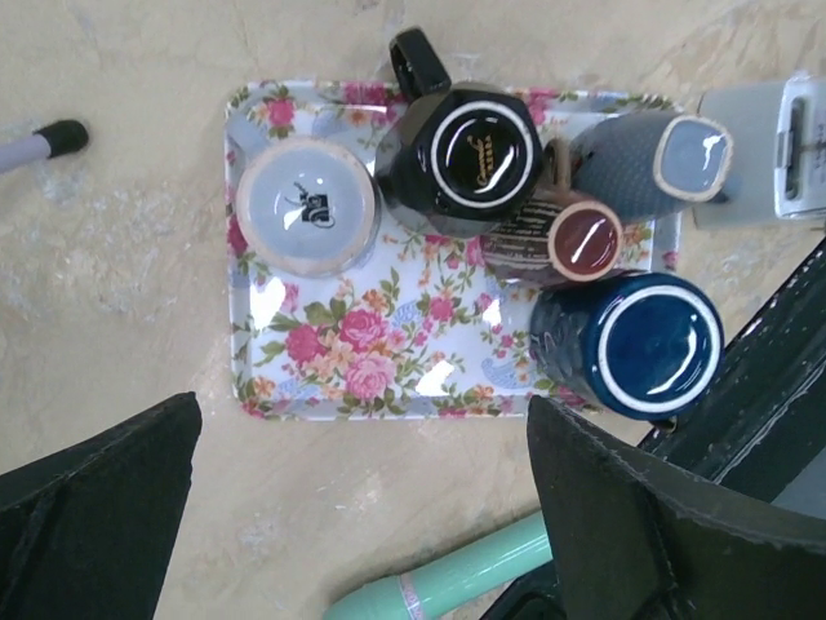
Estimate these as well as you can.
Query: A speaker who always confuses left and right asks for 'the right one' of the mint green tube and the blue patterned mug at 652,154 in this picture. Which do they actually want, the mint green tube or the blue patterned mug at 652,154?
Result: the mint green tube
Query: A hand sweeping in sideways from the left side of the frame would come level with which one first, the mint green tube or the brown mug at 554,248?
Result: the mint green tube
